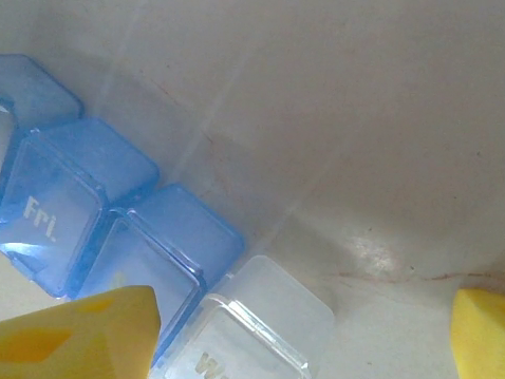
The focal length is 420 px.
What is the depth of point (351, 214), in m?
0.093
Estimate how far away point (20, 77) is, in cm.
10.0
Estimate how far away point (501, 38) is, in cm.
7.3
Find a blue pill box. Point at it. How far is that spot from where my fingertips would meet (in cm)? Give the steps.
Where the fingertips would meet: pixel (304, 306), depth: about 9.4 cm
Blue pill box: pixel (76, 169), depth: about 9.0 cm
Forward = object depth - fingertip depth = 9.0 - 9.4 = -0.4 cm
Right of the fingertips: about -5.0 cm
Down from the fingertips: about -3.1 cm
Straight-line distance = sqrt(forward^2 + right^2 + down^2) = sqrt((-0.4)^2 + (-5.0)^2 + (-3.1)^2) = 5.9 cm
